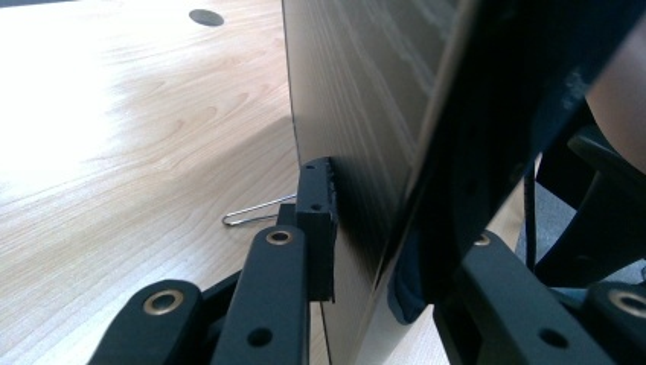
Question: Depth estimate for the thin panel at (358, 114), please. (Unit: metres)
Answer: 0.079 m.

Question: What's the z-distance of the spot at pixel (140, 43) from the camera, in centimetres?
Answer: 40.0 cm.

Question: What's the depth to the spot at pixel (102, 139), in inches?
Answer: 11.5 in.

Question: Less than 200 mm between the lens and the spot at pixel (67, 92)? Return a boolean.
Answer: False

